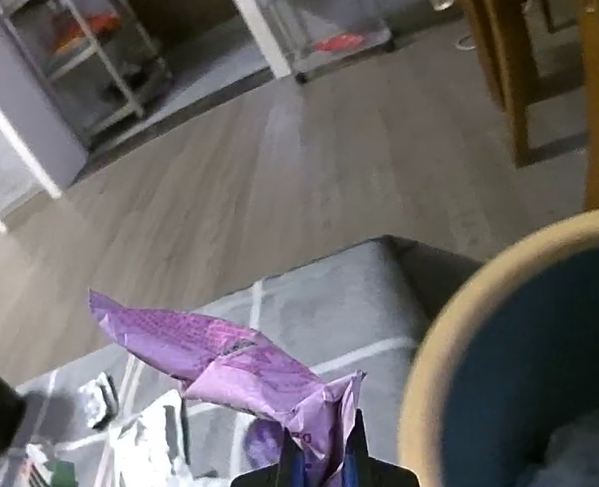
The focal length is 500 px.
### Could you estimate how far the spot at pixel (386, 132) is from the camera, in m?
The distance between the lens and the spot at pixel (386, 132) is 1.05 metres.

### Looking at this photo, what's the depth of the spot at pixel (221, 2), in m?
The camera's distance to the spot at pixel (221, 2) comes out to 3.20 metres.

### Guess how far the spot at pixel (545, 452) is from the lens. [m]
The distance from the camera to the spot at pixel (545, 452) is 0.33 metres.

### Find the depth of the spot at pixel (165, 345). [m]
Along the camera's viewing axis, the spot at pixel (165, 345) is 0.14 metres out.

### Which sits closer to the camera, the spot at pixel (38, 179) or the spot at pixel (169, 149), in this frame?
Weighing the spot at pixel (38, 179) against the spot at pixel (169, 149) for camera distance, the nearer is the spot at pixel (169, 149).

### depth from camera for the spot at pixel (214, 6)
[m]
In camera coordinates, the spot at pixel (214, 6) has a depth of 3.22 metres.

